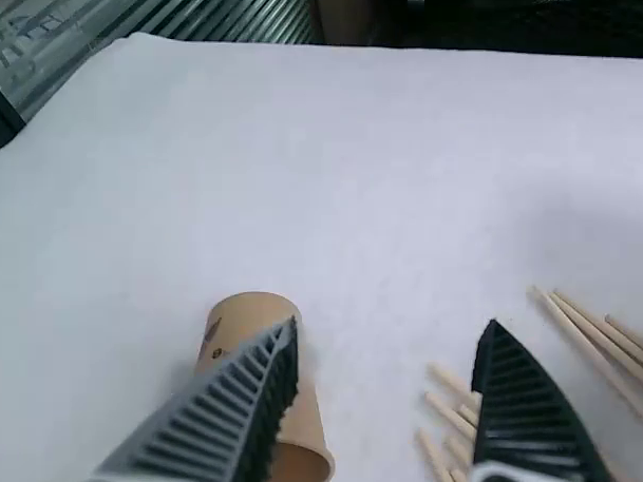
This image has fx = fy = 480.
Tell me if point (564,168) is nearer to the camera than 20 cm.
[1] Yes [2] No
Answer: 2
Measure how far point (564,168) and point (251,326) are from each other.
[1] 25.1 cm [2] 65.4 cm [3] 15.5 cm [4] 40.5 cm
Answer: 1
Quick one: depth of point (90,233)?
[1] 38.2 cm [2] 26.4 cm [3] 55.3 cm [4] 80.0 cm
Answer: 1
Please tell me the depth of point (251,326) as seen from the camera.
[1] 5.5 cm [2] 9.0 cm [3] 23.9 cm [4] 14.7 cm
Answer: 3
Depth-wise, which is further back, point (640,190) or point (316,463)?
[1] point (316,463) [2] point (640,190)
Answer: 2
